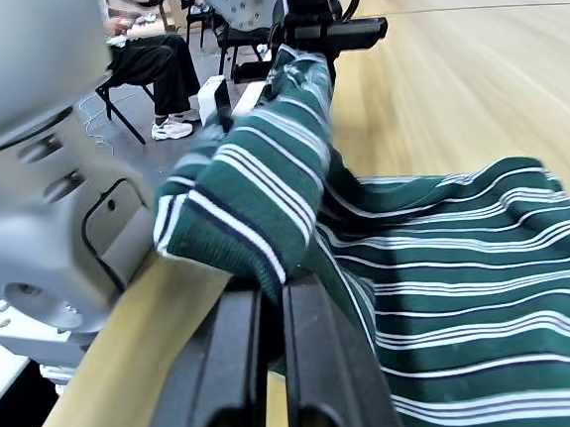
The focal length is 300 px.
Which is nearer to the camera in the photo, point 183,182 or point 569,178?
point 183,182

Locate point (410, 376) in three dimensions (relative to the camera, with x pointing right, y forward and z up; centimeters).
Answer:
(6.4, 14.6, -8.3)

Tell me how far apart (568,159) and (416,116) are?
5.86 inches

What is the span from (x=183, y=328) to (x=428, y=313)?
143 millimetres

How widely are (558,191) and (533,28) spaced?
0.50 metres

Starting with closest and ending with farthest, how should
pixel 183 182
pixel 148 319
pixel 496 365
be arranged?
pixel 183 182 → pixel 496 365 → pixel 148 319

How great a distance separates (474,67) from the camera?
1.441 feet

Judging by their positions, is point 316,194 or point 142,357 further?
point 142,357

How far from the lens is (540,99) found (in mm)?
346

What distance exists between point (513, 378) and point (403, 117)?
0.29 metres

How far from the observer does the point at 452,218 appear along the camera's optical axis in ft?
0.72

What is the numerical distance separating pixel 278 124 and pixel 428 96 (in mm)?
336

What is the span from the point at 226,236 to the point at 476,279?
0.17 m

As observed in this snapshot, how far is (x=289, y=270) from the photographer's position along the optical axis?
0.271 ft

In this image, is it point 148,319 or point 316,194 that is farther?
point 148,319

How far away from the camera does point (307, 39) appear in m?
0.27

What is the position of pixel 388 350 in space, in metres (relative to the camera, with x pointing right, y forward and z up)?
(0.055, 0.157, -0.074)

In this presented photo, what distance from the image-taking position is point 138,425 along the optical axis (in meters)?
0.14

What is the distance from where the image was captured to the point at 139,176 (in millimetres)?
243

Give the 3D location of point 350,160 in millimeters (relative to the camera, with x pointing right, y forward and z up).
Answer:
(65, 306, 52)

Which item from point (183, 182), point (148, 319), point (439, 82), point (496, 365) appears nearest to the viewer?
point (183, 182)

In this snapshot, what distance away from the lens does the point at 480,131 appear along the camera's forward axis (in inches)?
12.36

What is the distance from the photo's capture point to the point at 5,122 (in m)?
0.13
